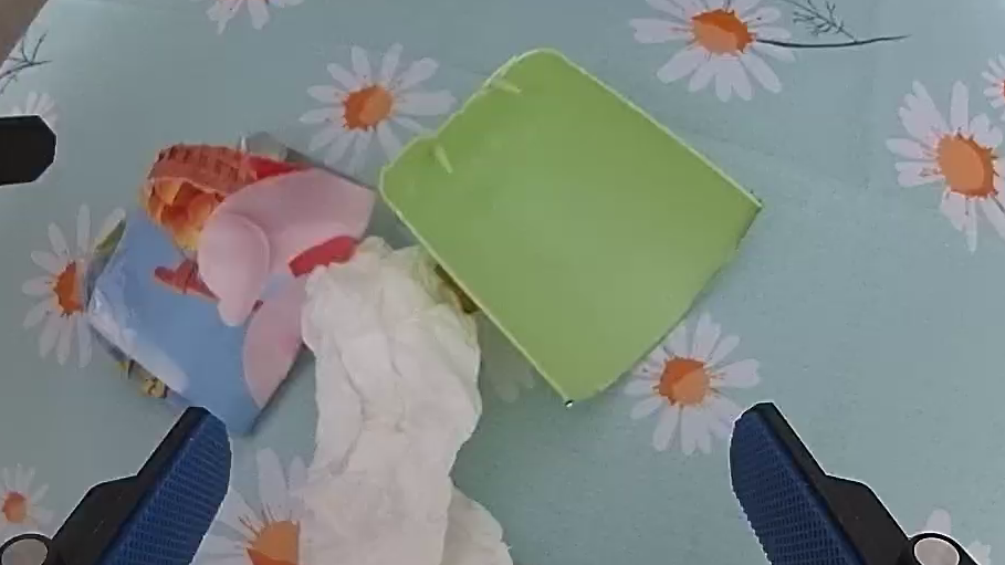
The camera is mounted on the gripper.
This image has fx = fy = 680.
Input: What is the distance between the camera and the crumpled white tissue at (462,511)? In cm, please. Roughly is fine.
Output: 16 centimeters.
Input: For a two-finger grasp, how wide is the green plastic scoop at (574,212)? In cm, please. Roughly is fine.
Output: 9 centimeters.
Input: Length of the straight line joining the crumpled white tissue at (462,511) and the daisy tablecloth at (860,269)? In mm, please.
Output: 140 millimeters.
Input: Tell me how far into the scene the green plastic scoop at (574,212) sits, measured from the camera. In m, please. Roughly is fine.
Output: 0.19 meters.
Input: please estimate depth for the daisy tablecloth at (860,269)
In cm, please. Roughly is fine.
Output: 19 centimeters.
